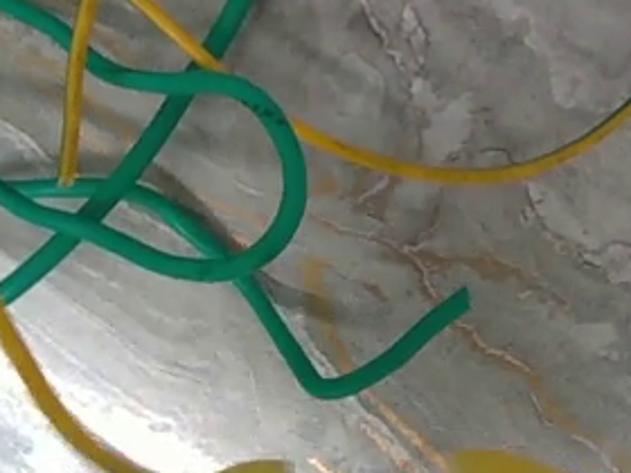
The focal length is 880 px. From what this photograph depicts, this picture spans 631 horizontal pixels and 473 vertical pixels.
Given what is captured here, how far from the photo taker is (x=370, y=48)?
4.69 inches

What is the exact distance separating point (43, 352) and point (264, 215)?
0.128 feet

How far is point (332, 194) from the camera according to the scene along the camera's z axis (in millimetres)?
124

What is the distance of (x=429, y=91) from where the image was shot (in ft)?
0.392

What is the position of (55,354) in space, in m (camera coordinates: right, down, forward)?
(-0.038, 0.017, 0.132)

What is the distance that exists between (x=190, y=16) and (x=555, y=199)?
5.7 cm

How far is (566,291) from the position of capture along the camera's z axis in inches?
4.83

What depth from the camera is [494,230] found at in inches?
4.81

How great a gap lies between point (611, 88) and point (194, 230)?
2.40 inches

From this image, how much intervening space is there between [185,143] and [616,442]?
7.5cm

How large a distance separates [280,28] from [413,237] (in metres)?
0.034

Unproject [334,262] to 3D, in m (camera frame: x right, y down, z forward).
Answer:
(0.003, 0.003, 0.125)

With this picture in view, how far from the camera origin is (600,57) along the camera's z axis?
0.116m

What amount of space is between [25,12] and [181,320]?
49 millimetres

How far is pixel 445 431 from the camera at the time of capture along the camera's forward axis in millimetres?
129

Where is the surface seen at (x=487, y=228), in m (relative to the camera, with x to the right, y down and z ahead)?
(0.024, -0.001, 0.122)

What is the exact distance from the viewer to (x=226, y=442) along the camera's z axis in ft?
0.434

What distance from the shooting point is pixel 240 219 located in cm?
12.6
